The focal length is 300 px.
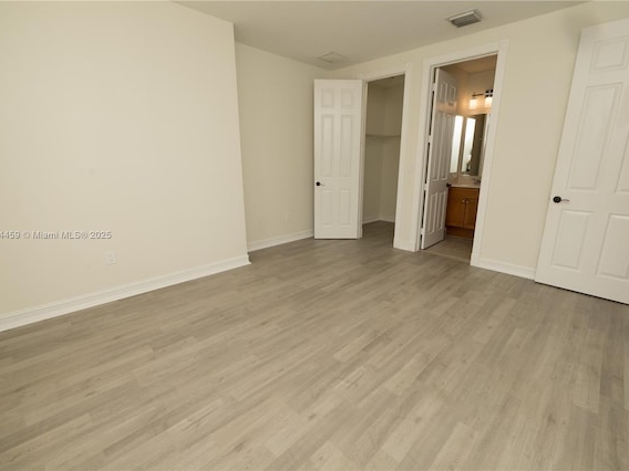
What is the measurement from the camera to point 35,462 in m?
1.35

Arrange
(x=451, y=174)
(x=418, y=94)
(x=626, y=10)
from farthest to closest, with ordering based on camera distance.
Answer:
(x=451, y=174)
(x=418, y=94)
(x=626, y=10)

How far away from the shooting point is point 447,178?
4.67 m

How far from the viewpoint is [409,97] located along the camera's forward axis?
396cm

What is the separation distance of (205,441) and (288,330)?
1.00 meters

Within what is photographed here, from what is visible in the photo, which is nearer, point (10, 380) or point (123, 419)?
point (123, 419)

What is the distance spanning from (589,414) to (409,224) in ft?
9.72

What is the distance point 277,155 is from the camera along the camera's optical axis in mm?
4464

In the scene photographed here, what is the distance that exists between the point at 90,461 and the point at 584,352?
297 centimetres

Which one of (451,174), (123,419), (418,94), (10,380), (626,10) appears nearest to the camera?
(123,419)

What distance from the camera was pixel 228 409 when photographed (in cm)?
162

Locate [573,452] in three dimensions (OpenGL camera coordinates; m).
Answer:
(1.19, -1.00, -1.34)

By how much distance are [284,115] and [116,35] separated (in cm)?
223

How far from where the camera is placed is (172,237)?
10.4 feet

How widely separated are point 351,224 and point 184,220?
265 centimetres

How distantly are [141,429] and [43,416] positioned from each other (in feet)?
1.81

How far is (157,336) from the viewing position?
2.29 m

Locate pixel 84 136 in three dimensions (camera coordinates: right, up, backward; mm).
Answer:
(-1892, 819, -2534)

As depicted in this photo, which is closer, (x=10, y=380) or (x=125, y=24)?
(x=10, y=380)

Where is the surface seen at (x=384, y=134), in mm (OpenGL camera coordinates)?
(1440, 2060, -6039)

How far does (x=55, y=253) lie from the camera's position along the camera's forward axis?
2537mm

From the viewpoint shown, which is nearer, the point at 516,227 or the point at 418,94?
the point at 516,227

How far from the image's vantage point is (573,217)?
288 cm
